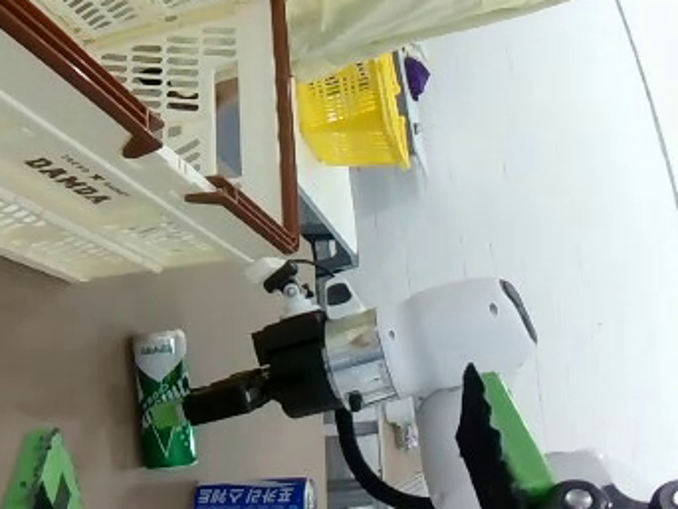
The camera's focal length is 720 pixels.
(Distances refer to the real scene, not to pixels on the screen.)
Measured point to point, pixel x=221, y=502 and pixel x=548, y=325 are 389.3cm apart.
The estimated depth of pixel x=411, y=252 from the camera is 477.8cm.
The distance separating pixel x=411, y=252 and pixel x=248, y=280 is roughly 380.4cm.
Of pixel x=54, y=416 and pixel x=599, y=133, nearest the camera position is pixel x=54, y=416.
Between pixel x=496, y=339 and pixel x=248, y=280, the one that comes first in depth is pixel x=496, y=339.
